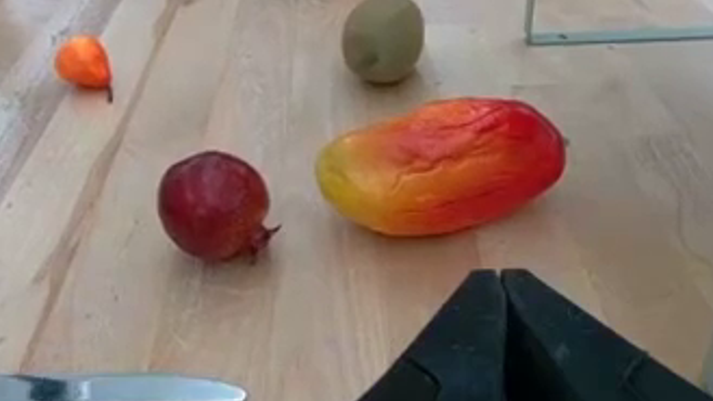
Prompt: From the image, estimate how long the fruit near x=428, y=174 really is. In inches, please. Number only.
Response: 4.5

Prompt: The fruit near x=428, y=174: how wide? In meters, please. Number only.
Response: 0.061

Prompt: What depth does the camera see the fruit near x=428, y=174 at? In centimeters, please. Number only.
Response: 31.7

